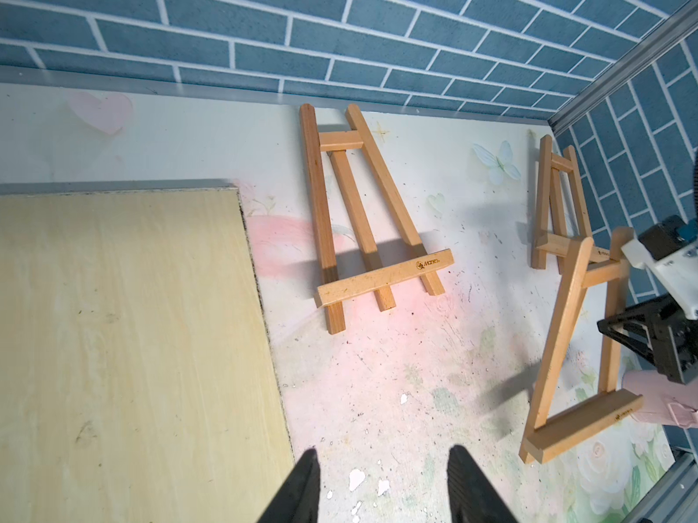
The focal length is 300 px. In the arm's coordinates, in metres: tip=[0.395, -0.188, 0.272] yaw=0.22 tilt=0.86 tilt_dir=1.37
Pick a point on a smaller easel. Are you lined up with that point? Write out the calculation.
Smaller easel: at (337, 290)
Spot straight below the gripper: (283, 402)
Offset right in the image ≈ 0.042 m
Offset up in the image ≈ 0.110 m
Image right, in the arm's axes = (cos(yaw), sin(yaw)) = (cos(0.22), sin(0.22)) = (0.976, 0.218)
Image up, in the arm's axes = (-sin(yaw), cos(yaw)) = (-0.218, 0.976)
Move = offset right · image right + offset up · image up = 0.042 · (0.976, 0.218) + 0.110 · (-0.218, 0.976) = (0.017, 0.117) m
Target = tip + move = (0.395, -0.188) + (0.017, 0.117) = (0.412, -0.071) m
Distance to move = √(0.017² + 0.117²) = 0.118 m
Lined up (within 0.02 m)? 0.118 ≥ 0.02, so no
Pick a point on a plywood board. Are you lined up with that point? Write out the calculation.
Plywood board: at (128, 424)
Spot straight below the gripper: (283, 402)
Offset right in the image ≈ -0.129 m
Offset up in the image ≈ -0.012 m
Image right, in the arm's axes = (cos(yaw), sin(yaw)) = (cos(0.22), sin(0.22)) = (0.976, 0.218)
Image up, in the arm's axes = (-sin(yaw), cos(yaw)) = (-0.218, 0.976)
Move = offset right · image right + offset up · image up = -0.129 · (0.976, 0.218) + (-0.012) · (-0.218, 0.976) = (-0.123, -0.040) m
Target = tip + move = (0.395, -0.188) + (-0.123, -0.040) = (0.272, -0.228) m
Distance to move = √((-0.123)² + (-0.040)²) = 0.129 m
Lined up (within 0.02 m)? 0.129 ≥ 0.02, so no
